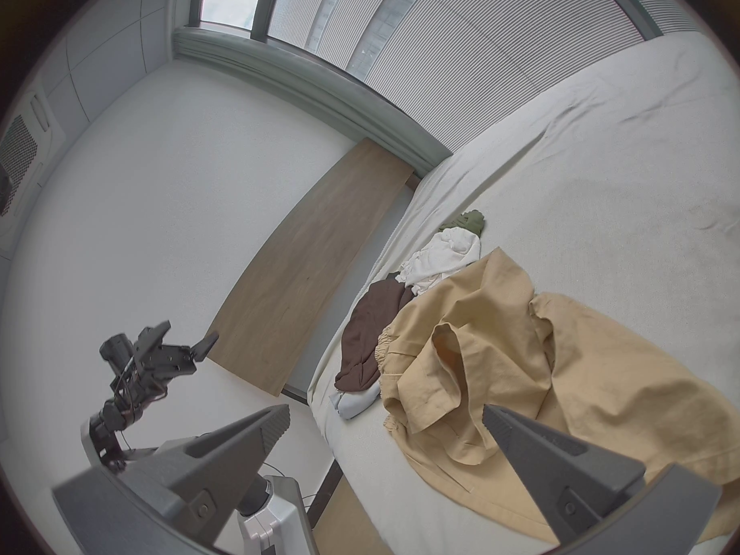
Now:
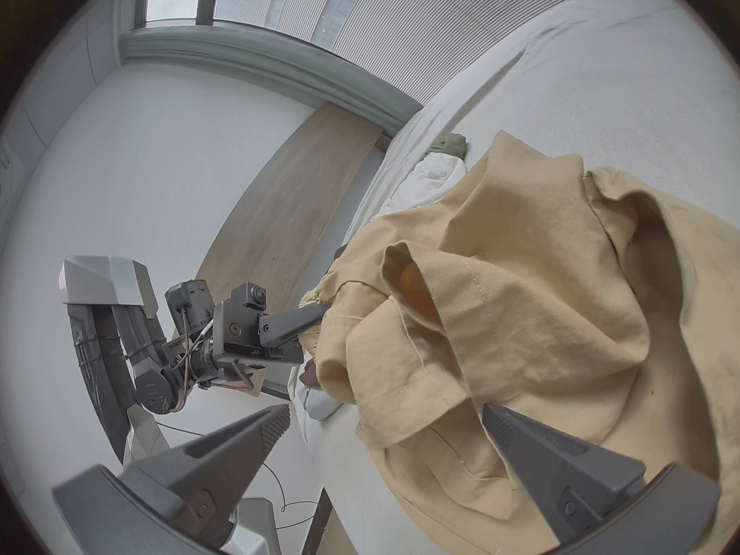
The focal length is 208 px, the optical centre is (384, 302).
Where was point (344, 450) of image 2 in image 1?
[368, 441]
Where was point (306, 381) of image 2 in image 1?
[342, 387]
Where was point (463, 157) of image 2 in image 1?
[480, 234]
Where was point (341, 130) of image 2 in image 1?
[377, 167]
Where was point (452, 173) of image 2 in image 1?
[469, 249]
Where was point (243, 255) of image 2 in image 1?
[281, 271]
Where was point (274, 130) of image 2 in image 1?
[317, 158]
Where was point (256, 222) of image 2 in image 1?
[295, 243]
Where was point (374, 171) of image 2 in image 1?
[402, 207]
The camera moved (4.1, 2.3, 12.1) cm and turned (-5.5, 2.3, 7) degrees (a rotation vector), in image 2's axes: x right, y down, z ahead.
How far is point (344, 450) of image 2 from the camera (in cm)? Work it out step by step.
Same point in image 1: (368, 441)
Lens distortion: too large to triangulate
Depth ≈ 25.3 cm
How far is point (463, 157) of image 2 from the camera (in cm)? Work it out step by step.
Same point in image 1: (480, 234)
Lens distortion: too large to triangulate
Depth ≈ 28.5 cm
